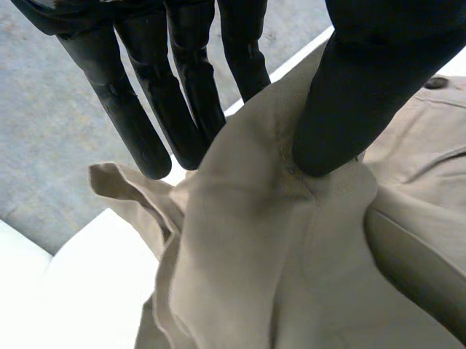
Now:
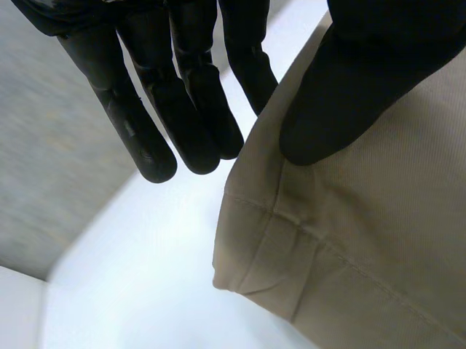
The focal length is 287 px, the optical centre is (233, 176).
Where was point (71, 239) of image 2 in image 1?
[81, 224]
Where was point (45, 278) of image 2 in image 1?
[54, 254]
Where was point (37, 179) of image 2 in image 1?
[64, 169]
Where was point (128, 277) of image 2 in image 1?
[113, 254]
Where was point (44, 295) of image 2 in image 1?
[50, 266]
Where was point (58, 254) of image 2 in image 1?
[69, 235]
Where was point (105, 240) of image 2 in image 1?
[106, 226]
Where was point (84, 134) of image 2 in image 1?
[106, 138]
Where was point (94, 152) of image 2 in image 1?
[112, 154]
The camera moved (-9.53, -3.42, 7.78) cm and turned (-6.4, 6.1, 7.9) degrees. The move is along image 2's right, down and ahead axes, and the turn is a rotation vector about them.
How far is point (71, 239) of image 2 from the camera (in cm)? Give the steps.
In image 1: (81, 224)
Lens distortion: small
Without the rotation = (81, 224) rotated by (6.4, -6.1, -7.9) degrees = (49, 217)
Disparity in x = 49 − 71 = -22 px
Pixels from centre = 49 − 233 = -184 px
Depth = (focal length × move right − pixels from centre × move ahead) ÷ disparity = (287 × (-9.53) − (-184) × 7.78) ÷ (-22) = (-2735.11 − (-1431.52)) ÷ (-22) = -1303.59 ÷ (-22) = 59.3 cm
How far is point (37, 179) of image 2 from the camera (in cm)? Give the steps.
In image 1: (64, 169)
Lens distortion: small
Without the rotation = (64, 169) rotated by (6.4, -6.1, -7.9) degrees = (17, 163)
Disparity in x = 17 − 37 = -20 px
Pixels from centre = 17 − 233 = -216 px
Depth = (focal length × move right − pixels from centre × move ahead) ÷ disparity = (287 × (-9.53) − (-216) × 7.78) ÷ (-20) = (-2735.11 − (-1680.48)) ÷ (-20) = -1054.63 ÷ (-20) = 52.7 cm
